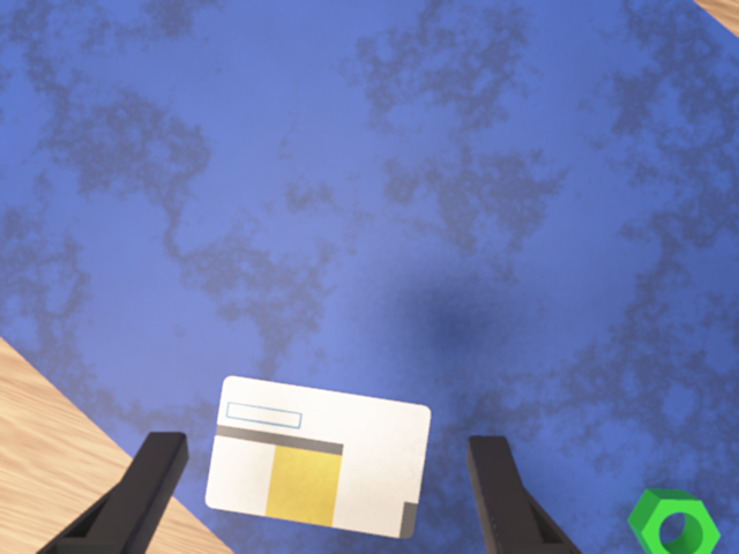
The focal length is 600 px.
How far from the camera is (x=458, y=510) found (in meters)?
0.24

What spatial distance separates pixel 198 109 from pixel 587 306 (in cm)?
18.2

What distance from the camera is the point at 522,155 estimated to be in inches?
9.74

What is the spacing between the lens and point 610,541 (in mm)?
240

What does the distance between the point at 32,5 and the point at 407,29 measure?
0.527 feet

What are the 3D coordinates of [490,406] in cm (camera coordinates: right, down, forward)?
(4.9, 5.3, 24.4)

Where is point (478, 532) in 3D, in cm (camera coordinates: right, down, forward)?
(4.4, 10.4, 24.2)

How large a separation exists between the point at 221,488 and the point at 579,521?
0.480 ft

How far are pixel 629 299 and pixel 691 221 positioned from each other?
4.1cm

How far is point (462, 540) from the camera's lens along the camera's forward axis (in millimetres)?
242

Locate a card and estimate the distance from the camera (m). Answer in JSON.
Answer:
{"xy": [318, 457], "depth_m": 0.244}

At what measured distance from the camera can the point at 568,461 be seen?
0.24 metres

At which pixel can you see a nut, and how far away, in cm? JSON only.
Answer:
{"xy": [663, 504], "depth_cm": 22.7}

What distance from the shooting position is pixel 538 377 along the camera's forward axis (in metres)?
0.24

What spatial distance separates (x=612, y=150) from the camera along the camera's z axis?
0.809ft

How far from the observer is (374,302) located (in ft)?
0.81
